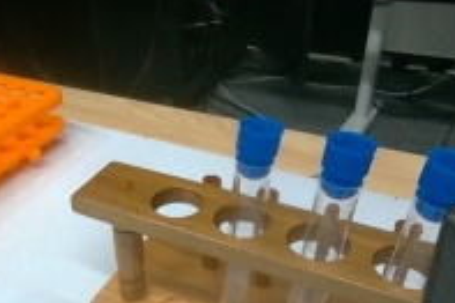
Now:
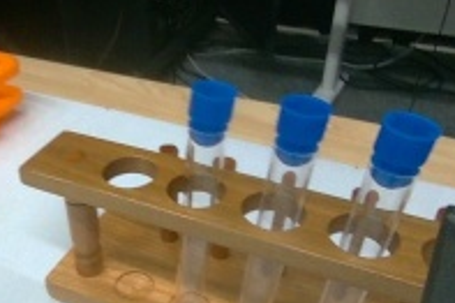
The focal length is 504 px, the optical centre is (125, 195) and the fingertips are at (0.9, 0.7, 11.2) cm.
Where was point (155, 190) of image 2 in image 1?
[202, 220]
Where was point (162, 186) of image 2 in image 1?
[209, 216]
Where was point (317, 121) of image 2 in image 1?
[364, 157]
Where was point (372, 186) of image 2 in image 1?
[416, 219]
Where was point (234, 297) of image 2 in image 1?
out of view
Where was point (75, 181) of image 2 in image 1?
[123, 210]
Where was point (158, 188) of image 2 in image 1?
[204, 218]
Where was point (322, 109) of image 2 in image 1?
[369, 146]
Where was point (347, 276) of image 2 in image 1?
out of view
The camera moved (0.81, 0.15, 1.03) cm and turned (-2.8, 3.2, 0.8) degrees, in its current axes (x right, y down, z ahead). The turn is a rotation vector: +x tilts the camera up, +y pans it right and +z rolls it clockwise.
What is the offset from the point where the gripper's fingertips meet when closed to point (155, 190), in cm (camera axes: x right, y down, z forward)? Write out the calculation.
In image 1: (202, 220)
Lens distortion: small
Corrected for the turn = (202, 220) rotated by (2.8, -3.2, -0.8) degrees = (173, 194)
Parallax in x = 173 - 155 = 18 px
Pixels from centre = 173 - 125 = 48 px
Depth = (focal length × move right - pixels from centre × move ahead) / parallax = (504 × 0.81 - 48 × 1.03) / 18 = (408.24 - 49.44) / 18 = 358.8 / 18 = 19.9 cm
Right of the camera = (x - centre x) × depth / focal length = (155 - 125) × 19.9 / 504 = 1.2 cm
Down from the camera = (y - centre y) × depth / focal length = (190 - 195) × 19.9 / 504 = -0.2 cm
From the fingertips = (right, down, depth) - fingertips = (1.2, -0.2, 19.9) - (0.9, 0.7, 11.2) = (0.3, -0.9, 8.7) cm
Between the fingers? no
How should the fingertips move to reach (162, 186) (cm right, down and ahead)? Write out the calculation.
In image 1: (209, 216)
Lens distortion: small
Corrected for the turn = (209, 216) rotated by (2.8, -3.2, -0.8) degrees = (180, 190)
Parallax in x = 180 - 162 = 18 px
Pixels from centre = 180 - 125 = 55 px
Depth = (focal length × move right - pixels from centre × move ahead) / parallax = (504 × 0.81 - 55 × 1.03) / 18 = (408.24 - 56.65) / 18 = 351.59 / 18 = 19.5 cm
Right of the camera = (x - centre x) × depth / focal length = (162 - 125) × 19.5 / 504 = 1.4 cm
Down from the camera = (y - centre y) × depth / focal length = (186 - 195) × 19.5 / 504 = -0.3 cm
From the fingertips = (right, down, depth) - fingertips = (1.4, -0.3, 19.5) - (0.9, 0.7, 11.2) = (0.5, -1.0, 8.3) cm
Between the fingers? no
